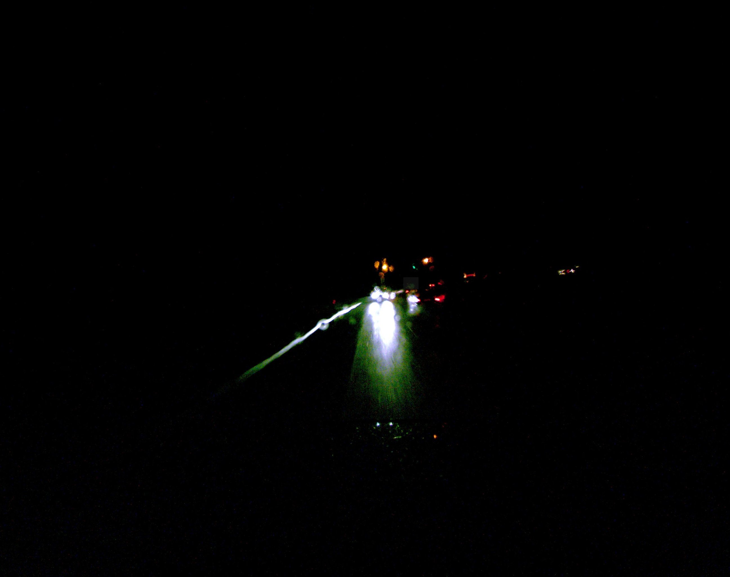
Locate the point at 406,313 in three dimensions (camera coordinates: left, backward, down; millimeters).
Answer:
(-2456, -15576, 1368)

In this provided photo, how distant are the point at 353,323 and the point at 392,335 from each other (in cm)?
425

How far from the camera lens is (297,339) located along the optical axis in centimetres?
822

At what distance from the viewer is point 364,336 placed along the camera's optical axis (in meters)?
9.24

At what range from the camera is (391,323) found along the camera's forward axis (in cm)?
1176

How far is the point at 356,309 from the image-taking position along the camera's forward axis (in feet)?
69.4

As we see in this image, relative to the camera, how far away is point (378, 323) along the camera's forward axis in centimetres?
1178

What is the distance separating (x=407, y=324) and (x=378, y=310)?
772cm

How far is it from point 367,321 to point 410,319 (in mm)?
2171

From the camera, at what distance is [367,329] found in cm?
1065

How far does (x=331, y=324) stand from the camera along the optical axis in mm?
12527

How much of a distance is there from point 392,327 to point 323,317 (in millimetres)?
5408

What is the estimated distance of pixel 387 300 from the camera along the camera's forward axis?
31.2 m

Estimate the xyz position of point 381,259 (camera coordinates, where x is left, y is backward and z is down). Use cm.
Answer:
(-455, -7955, -991)

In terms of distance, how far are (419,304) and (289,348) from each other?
1091cm

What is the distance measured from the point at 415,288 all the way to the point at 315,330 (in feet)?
117

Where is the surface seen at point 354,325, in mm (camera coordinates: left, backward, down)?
(573, -12038, 1586)

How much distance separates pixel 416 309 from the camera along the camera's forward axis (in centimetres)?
1735
